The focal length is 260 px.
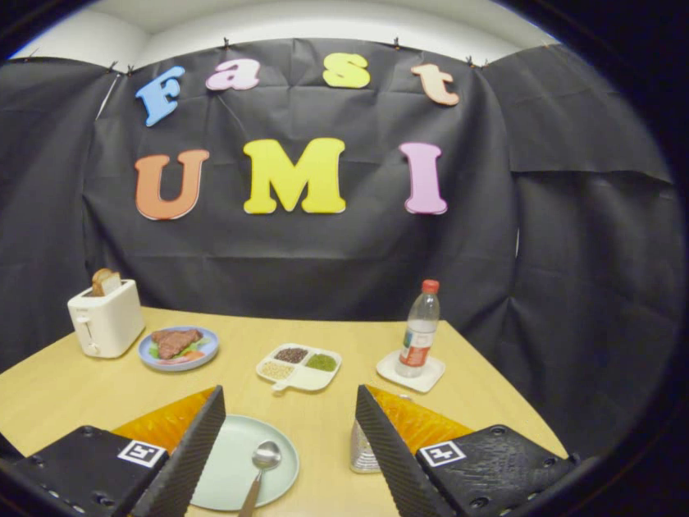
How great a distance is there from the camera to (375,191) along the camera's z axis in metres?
0.90

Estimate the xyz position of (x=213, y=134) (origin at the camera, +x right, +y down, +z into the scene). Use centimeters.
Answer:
(-46.4, -55.2, 80.5)

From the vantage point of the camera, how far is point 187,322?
2.175 feet

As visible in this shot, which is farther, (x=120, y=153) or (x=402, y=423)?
(x=120, y=153)

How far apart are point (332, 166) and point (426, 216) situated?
1.281 ft

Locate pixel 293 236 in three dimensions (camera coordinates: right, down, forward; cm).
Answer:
(-17.3, -8.6, 88.9)

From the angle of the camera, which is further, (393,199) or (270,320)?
(393,199)

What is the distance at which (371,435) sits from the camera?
0.326 feet

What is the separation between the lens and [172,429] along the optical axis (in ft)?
0.22

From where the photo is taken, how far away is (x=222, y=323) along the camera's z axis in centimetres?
69.2

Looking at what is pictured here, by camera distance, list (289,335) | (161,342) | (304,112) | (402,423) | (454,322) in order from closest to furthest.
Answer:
(402,423), (161,342), (289,335), (304,112), (454,322)

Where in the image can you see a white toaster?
[105,318]

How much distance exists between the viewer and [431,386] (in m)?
0.44

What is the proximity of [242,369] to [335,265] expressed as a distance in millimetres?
529

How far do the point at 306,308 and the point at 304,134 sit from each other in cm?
72.4

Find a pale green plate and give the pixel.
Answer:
(236,458)

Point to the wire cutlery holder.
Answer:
(362, 451)

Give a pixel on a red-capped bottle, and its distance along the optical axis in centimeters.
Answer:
(420, 331), 46.8 centimeters

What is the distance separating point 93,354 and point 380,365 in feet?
2.21

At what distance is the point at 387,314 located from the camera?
95.4 centimetres

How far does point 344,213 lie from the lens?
2.960 ft
